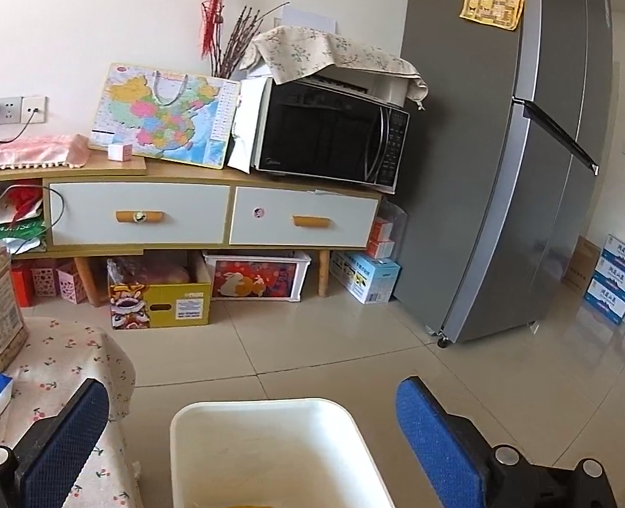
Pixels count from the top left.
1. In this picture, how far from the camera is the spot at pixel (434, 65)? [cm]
The depth is 110.2 centimetres.
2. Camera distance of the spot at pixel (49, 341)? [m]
0.324 metres, roughly.
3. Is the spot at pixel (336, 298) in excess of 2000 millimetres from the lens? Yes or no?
no
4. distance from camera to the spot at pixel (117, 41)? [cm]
82.0 centimetres or so.
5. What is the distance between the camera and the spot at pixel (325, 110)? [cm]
Looks like 89.5 centimetres.
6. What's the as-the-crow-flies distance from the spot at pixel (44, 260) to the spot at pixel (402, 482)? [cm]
Roughly 111.7 centimetres in a straight line.
